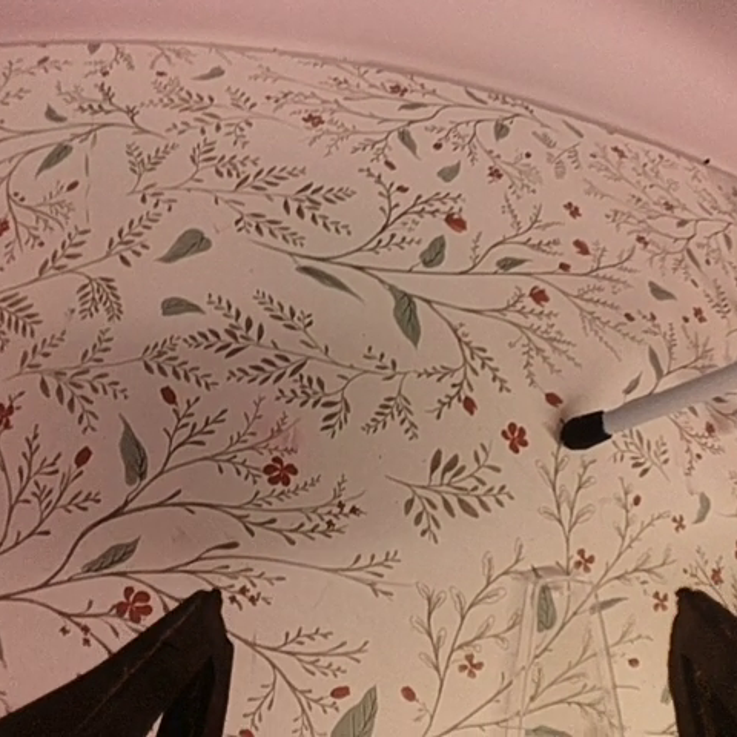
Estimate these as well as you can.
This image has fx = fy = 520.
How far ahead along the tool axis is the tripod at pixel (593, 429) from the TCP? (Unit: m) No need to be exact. 0.18 m.
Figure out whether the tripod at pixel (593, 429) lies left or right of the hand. Right.
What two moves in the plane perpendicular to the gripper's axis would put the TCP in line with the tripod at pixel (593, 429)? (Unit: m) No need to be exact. Right 0.08 m, then down 0.07 m.
